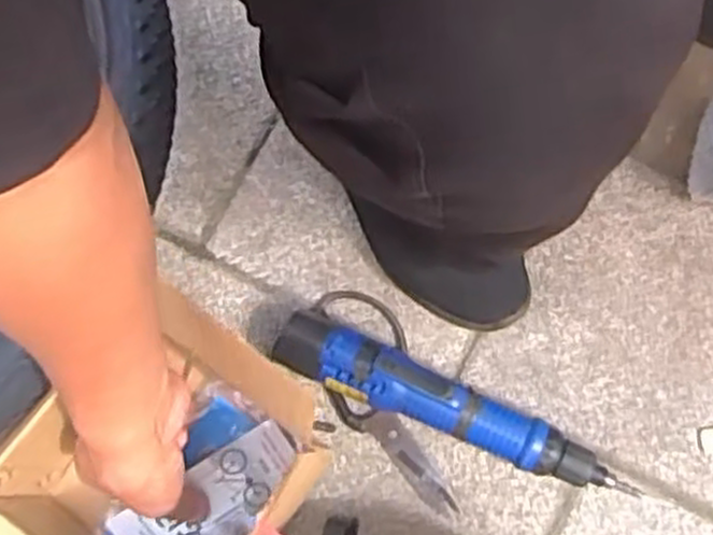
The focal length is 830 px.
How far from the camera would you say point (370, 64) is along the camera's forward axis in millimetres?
267

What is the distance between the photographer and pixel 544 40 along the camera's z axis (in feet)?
0.778

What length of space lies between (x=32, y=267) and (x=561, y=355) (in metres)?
0.435

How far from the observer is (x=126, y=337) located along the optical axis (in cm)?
46.2

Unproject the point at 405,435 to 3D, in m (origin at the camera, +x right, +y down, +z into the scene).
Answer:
(0.042, 0.138, 0.672)

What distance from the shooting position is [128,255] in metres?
0.421

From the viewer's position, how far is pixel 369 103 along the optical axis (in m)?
0.268

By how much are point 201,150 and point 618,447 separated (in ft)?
1.488

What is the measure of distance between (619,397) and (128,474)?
1.248 feet

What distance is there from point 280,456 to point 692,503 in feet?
1.085

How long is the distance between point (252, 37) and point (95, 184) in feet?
1.514

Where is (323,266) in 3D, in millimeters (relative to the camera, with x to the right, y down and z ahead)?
(-27, 0, 729)

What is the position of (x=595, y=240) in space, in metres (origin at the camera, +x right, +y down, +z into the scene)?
(0.207, -0.023, 0.698)

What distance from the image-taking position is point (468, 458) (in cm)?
66.9

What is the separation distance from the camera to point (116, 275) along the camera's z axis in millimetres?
418

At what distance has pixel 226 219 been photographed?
0.757 metres

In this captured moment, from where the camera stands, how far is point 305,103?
0.301 m

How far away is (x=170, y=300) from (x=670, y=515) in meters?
0.415

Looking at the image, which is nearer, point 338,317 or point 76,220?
point 76,220

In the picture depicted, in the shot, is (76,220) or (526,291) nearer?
(76,220)
